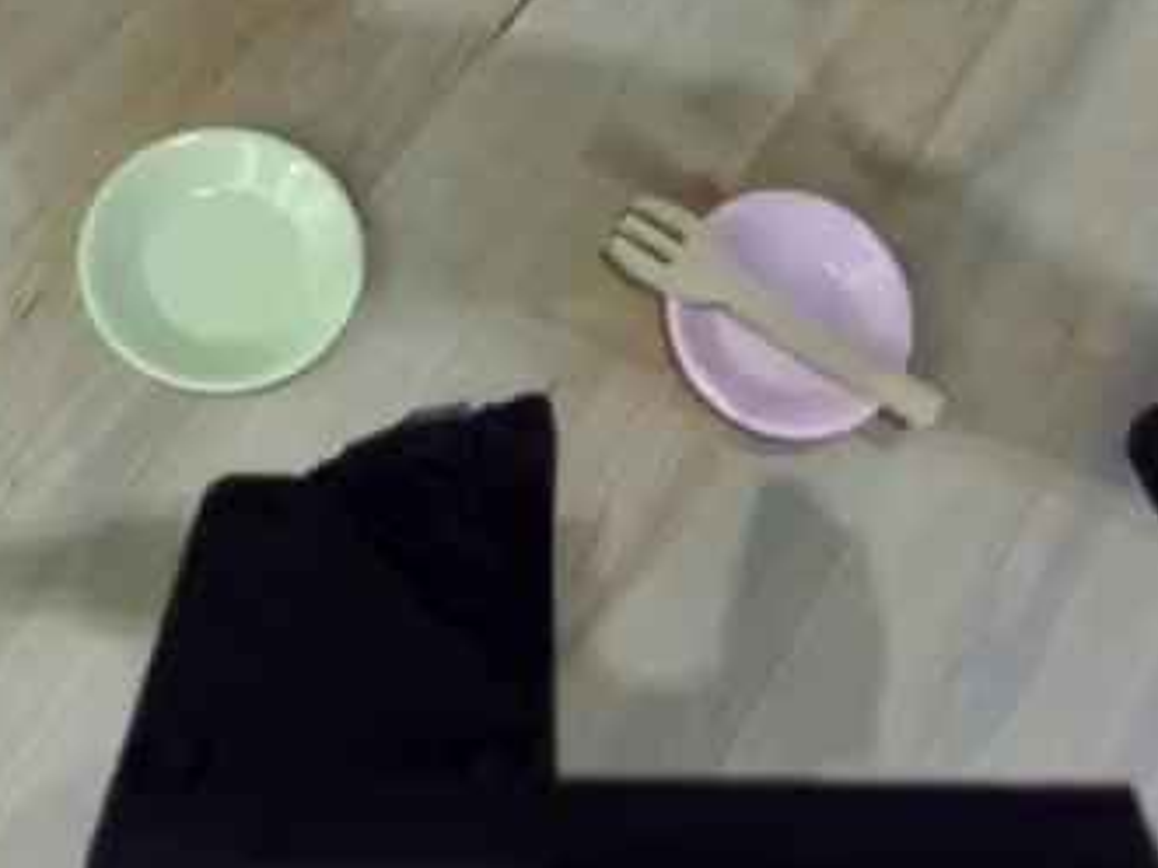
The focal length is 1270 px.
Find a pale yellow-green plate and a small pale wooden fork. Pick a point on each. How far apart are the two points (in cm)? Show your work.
Pale yellow-green plate: pixel (225, 257), depth ~ 37.2 cm
Small pale wooden fork: pixel (774, 316), depth ~ 38.5 cm
Offset across the image ~ 16.3 cm
Depth offset = 38.5 - 37.2 = 1.3 cm
Straight-line distance = sqrt(offset across the image**2 + depth offset**2) = sqrt(16.3**2 + 1.3**2) = 16.4 cm
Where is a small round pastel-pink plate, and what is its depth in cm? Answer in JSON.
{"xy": [827, 257], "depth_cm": 40.3}
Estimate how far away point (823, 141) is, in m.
0.422
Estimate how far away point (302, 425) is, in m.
0.369
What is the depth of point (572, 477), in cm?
37.9
